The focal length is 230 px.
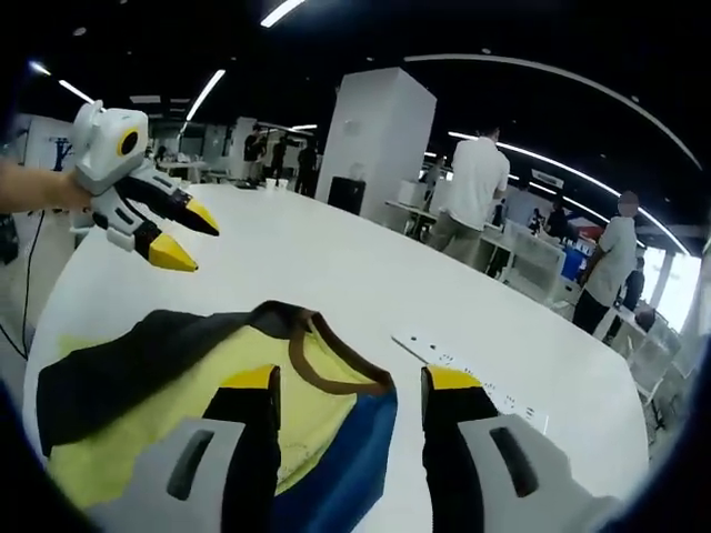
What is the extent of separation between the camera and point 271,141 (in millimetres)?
4527

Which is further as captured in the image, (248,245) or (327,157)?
(327,157)

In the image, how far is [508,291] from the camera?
647 millimetres

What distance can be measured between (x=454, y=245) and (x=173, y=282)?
1854mm

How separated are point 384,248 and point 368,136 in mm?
2356

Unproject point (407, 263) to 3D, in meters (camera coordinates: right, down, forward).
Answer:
(0.160, -0.010, 0.667)

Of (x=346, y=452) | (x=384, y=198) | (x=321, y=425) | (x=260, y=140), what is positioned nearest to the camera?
(x=346, y=452)

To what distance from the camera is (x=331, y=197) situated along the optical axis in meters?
2.75

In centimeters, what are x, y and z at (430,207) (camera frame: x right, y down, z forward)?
(82.0, -62.4, 229.5)

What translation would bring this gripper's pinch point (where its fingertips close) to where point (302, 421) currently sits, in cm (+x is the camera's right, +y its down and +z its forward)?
(-5.6, 8.7, 5.3)

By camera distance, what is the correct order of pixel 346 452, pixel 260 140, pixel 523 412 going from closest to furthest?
pixel 346 452
pixel 523 412
pixel 260 140

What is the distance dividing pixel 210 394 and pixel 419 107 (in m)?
3.48

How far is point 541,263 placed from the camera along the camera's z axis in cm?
120.5

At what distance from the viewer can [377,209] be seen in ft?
9.47

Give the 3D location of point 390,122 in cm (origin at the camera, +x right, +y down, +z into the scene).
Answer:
(46.4, -171.8, 239.3)

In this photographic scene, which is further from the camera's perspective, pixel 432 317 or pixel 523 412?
pixel 432 317

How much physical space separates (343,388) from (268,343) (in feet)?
0.35

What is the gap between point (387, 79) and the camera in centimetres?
219.1

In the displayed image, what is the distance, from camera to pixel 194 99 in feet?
11.87

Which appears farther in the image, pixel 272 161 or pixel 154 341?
pixel 272 161

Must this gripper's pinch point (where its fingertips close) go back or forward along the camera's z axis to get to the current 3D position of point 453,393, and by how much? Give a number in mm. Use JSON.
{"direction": "back", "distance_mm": 49}

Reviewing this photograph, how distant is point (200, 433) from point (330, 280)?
426 mm

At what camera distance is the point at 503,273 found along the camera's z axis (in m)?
1.46

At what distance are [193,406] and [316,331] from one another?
18.0 centimetres

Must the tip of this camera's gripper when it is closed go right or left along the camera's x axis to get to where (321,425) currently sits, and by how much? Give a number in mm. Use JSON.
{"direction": "left", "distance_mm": 38}

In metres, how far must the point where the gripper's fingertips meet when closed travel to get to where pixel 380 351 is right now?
0.20

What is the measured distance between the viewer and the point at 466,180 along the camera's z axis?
5.040ft
